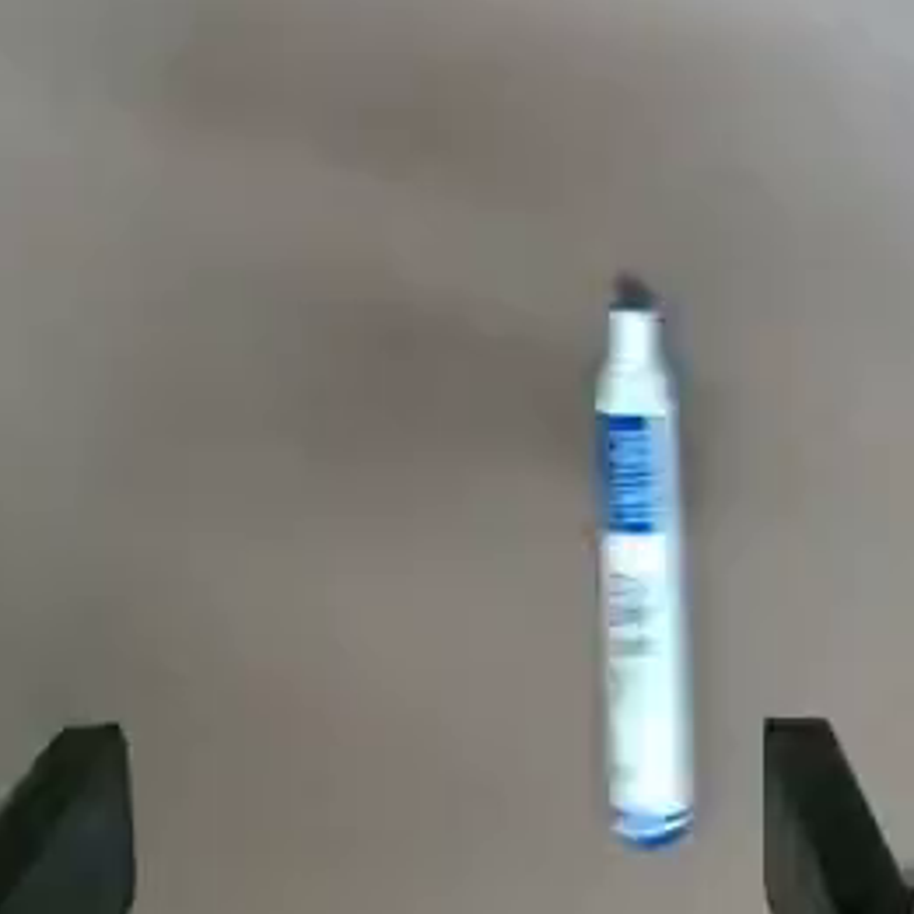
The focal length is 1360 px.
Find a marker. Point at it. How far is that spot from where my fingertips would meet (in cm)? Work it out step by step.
Where the fingertips would meet: at (455, 751), depth ≈ 15.6 cm
Marker: at (646, 611), depth ≈ 31.3 cm
Forward = object depth - fingertip depth = 31.3 - 15.6 = 15.7 cm
Right of the fingertips ≈ 3.5 cm
Down from the fingertips ≈ 2.3 cm
Total distance = √(forward² + right² + down²) = √(15.7² + 3.5² + 2.3²) = 16.2 cm
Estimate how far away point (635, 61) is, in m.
0.304
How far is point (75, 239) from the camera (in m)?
0.330
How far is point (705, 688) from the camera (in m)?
0.326
